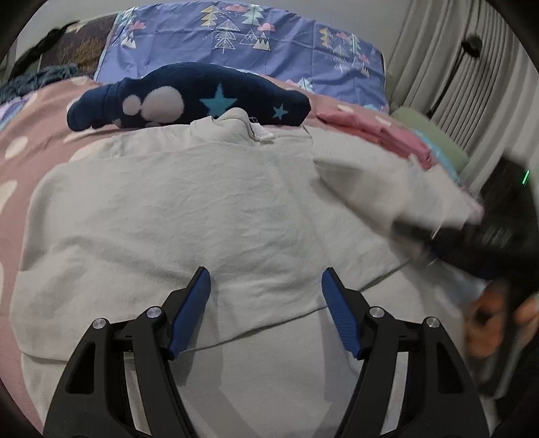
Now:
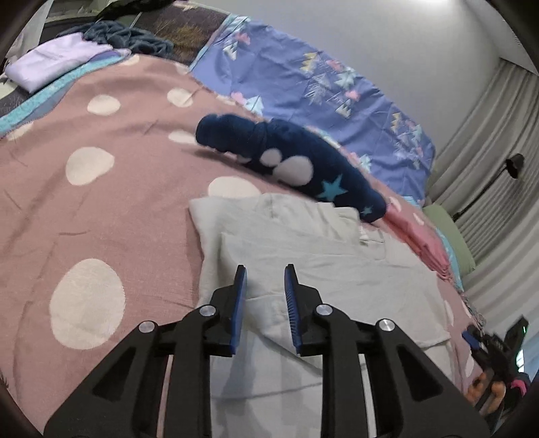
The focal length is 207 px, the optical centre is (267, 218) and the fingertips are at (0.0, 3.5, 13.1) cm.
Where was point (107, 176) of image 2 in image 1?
[12, 197]
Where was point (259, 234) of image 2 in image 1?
[89, 177]
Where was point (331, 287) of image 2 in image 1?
[186, 206]
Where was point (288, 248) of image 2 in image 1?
[121, 178]
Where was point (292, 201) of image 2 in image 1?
[146, 133]
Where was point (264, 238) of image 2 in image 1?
[94, 179]
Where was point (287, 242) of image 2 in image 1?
[121, 173]
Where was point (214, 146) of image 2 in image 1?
[87, 126]
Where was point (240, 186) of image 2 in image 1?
[95, 145]
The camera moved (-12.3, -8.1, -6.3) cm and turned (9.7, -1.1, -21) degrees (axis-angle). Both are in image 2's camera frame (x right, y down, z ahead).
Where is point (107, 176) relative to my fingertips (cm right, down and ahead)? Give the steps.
Match in image 1: (12, 197)
Lens distortion: too large to triangulate
Estimated depth: about 18.1 cm
Right of the camera: about -18.3 cm
Down from the camera: about -4.9 cm
From the fingertips = (right, down, depth) - fingertips = (-18.3, -4.9, 18.1) - (0.0, 3.5, 13.1) = (-18.3, -8.4, 5.0) cm
Between the fingers? no
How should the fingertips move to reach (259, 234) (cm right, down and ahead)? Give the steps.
Match in image 1: (89, 177)
Lens distortion: too large to triangulate
Estimated depth: about 20.1 cm
Right of the camera = (x - centre x) * depth / focal length = (259 - 267) * 20.1 / 207 = -0.8 cm
Down from the camera = (y - centre y) * depth / focal length = (234 - 218) * 20.1 / 207 = 1.6 cm
From the fingertips = (right, down, depth) - fingertips = (-0.8, 1.6, 20.1) - (0.0, 3.5, 13.1) = (-0.8, -1.9, 7.0) cm
Between the fingers? no
